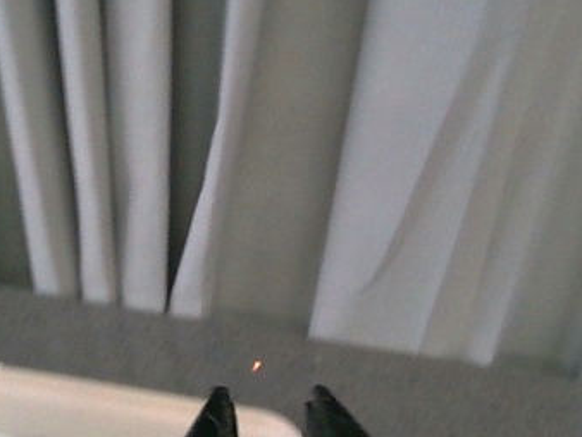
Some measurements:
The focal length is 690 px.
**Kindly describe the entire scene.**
Pale, greyish-white curtains hang in folds across the upper part of the view, with their lower edges near a grey, carpet-like floor. A smooth, cream-coloured surface with a rounded corner occupies the lower left, and the dark tips of a gripper appear at the bottom edge. A tiny, bright orange spot is visible against the grey floor.

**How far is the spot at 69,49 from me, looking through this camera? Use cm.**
40.9

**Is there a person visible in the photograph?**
No, there is no person visible.

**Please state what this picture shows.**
The picture shows pale curtains hanging above a grey floor, with a light-coloured surface and two dark gripper tips at the bottom.

